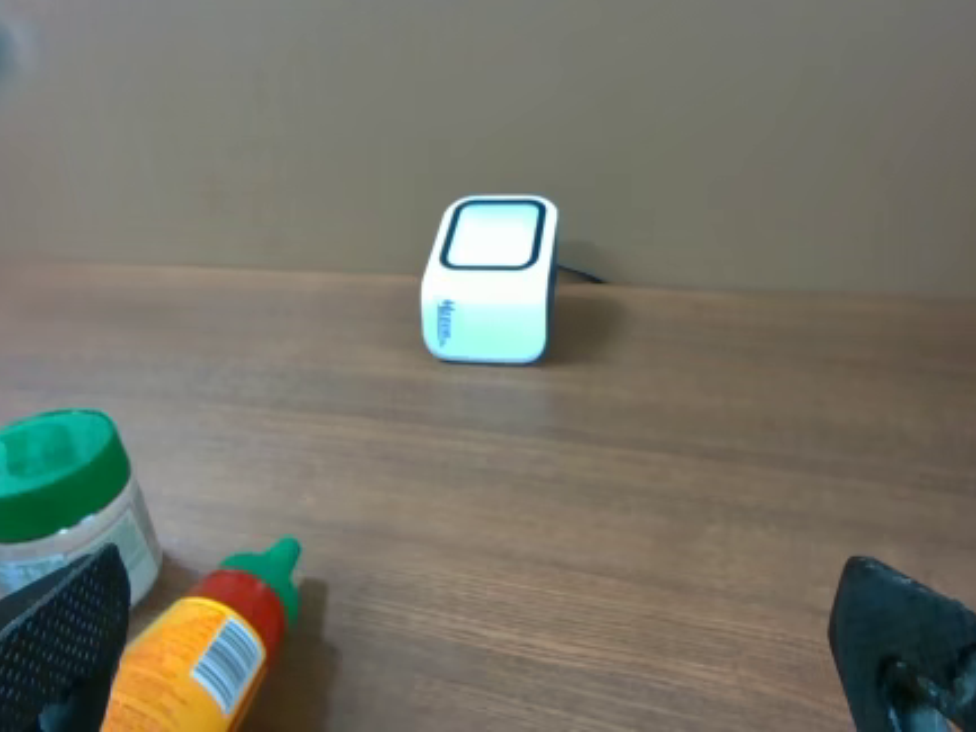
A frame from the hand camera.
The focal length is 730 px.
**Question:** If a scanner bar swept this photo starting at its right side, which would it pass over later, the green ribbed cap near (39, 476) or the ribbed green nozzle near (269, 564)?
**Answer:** the green ribbed cap

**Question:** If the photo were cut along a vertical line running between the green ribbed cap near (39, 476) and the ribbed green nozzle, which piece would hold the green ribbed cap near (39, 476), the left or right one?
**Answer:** left

